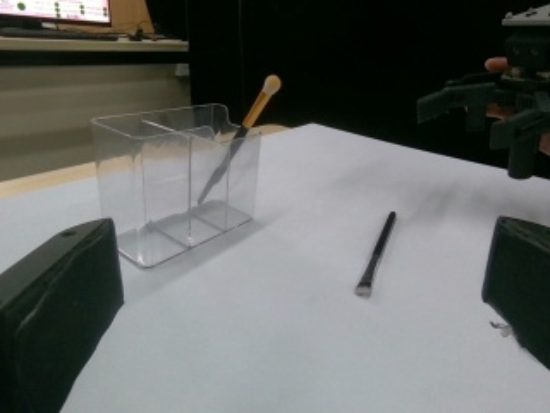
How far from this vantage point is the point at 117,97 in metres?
1.62

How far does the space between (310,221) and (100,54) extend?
1.03 meters

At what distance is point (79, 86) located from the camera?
58.07 inches

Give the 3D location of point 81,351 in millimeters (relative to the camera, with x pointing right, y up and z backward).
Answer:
(-37, -28, -71)

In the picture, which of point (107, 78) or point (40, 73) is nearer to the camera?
point (40, 73)

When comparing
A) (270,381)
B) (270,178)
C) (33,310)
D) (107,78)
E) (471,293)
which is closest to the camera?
(33,310)

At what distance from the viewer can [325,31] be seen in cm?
136.0

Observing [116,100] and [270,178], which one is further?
[116,100]

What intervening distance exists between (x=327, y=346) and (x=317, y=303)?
0.04 meters

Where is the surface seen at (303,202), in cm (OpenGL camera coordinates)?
(3.1, 0.5, -41.2)

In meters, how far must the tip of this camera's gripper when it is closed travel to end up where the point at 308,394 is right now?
0.12

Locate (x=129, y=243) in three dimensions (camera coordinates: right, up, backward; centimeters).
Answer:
(-10.9, -2.8, -27.6)

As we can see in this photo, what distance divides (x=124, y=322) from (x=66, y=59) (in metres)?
1.05

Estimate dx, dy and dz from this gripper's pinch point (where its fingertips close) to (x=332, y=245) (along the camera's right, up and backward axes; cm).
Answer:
(4.5, -2.7, -22.1)

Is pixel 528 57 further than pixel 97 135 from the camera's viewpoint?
Yes

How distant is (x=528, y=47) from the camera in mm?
343

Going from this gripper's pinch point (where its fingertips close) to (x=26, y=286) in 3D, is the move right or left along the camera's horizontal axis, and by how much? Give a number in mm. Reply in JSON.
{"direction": "left", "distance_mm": 47}

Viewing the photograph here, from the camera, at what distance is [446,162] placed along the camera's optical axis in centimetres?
59.2

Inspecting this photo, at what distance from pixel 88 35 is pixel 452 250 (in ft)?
5.71

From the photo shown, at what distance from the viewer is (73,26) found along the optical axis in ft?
5.32

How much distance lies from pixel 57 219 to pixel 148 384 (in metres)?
0.21

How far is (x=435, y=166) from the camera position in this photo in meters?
0.58

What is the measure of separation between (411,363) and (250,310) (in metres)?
0.10

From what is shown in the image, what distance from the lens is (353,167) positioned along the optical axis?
0.53 m

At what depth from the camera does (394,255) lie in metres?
0.33

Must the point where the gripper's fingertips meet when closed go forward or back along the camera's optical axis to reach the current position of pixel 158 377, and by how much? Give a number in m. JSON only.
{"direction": "forward", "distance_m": 0.079}

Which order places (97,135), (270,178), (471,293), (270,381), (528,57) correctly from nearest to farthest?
(270,381) < (97,135) < (471,293) < (528,57) < (270,178)
